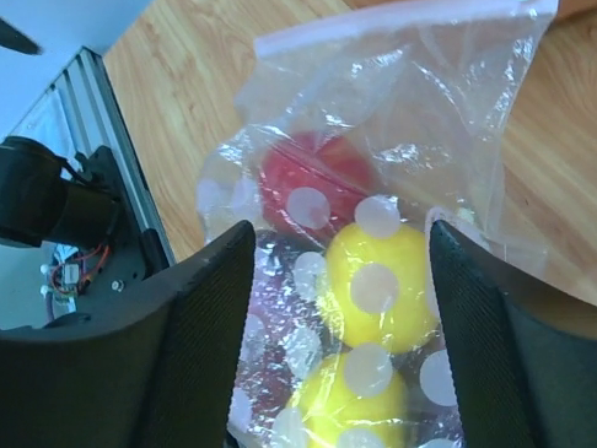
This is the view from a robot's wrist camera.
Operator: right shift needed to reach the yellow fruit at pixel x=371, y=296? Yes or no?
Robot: yes
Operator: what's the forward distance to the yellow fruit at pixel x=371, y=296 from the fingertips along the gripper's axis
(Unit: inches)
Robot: 1.2 inches
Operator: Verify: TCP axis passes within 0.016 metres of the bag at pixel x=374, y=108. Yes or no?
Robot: no
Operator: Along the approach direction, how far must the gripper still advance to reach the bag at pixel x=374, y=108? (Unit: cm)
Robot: 9.7 centimetres
